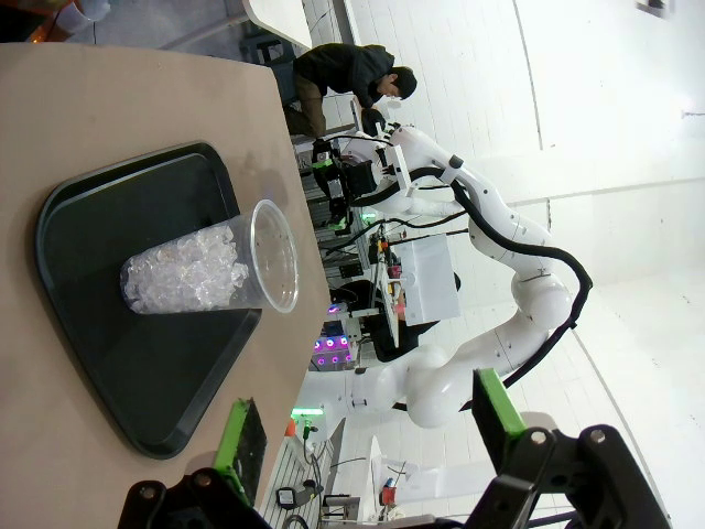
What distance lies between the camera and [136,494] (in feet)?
0.275

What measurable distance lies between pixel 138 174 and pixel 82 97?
10.4cm

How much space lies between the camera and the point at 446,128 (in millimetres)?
3722

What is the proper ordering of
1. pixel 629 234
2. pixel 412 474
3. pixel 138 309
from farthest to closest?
pixel 629 234, pixel 412 474, pixel 138 309

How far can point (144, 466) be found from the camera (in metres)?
0.308

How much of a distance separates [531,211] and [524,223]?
3.588 metres

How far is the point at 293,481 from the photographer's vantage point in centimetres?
86.5

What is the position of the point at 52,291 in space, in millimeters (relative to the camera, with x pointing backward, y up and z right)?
(-233, -4, -229)

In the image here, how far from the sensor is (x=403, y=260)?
2.808 metres

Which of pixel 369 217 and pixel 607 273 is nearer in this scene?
pixel 369 217

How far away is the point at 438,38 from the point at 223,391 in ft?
12.868

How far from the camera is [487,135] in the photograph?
3.678m

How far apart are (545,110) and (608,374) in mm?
2603

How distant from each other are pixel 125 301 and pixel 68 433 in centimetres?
13.3

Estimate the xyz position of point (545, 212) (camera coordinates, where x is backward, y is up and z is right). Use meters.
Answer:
(-3.916, 0.801, 1.986)

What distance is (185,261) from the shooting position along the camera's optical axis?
11.66 inches

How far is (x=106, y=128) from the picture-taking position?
0.303m

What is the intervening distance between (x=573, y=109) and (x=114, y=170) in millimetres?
4216

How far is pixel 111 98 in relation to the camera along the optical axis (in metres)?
0.306

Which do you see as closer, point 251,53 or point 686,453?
point 686,453

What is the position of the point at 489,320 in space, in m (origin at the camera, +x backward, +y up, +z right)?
(-4.114, -0.361, 1.382)

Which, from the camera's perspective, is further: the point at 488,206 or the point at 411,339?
the point at 411,339

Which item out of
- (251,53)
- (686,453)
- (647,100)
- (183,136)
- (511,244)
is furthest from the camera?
(647,100)
